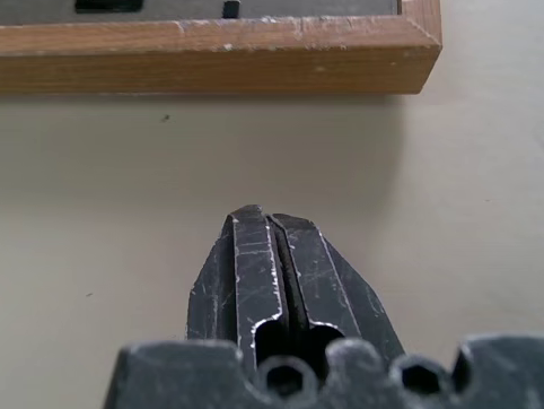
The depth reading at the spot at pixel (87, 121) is 0.129 m.
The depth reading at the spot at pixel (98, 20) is 0.122 m.
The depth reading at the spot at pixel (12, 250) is 0.124 m.
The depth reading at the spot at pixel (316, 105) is 0.129 m.
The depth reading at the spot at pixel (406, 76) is 0.114 m.
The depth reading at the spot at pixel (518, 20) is 0.136 m.
